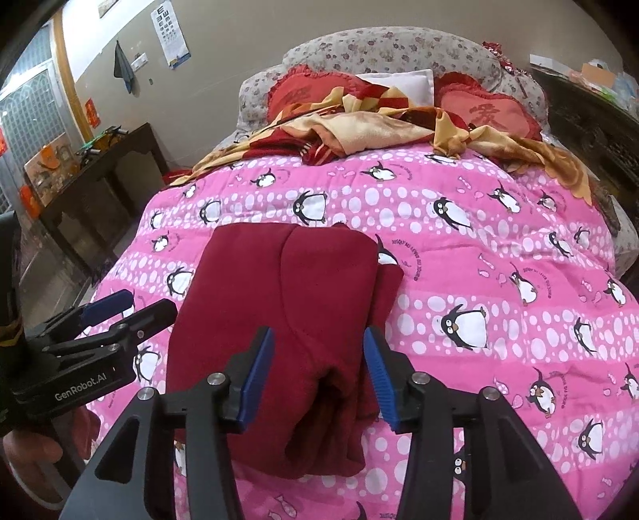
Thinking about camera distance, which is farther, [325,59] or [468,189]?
[325,59]

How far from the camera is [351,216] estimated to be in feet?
1.016

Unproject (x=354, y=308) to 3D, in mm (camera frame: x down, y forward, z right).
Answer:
(32, 198, 28)

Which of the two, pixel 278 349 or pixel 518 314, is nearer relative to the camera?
pixel 278 349

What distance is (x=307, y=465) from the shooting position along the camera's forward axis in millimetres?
128

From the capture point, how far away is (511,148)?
0.342 metres

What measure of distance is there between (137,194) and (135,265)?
2.103 metres

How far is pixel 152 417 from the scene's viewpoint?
0.051m

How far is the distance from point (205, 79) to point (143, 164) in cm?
94.4

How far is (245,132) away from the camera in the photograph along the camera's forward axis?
3.087ft

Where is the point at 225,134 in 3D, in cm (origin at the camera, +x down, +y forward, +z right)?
(-84.4, 129.2, -59.7)

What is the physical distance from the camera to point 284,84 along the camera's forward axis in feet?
2.382

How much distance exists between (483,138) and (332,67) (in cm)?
65.7

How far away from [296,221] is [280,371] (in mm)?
225

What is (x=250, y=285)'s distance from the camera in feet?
0.756

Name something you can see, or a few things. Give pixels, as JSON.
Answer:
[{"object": "dark wooden table", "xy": [100, 180]}]

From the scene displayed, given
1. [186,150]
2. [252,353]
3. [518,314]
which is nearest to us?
[252,353]

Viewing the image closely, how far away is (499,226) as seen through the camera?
263 mm
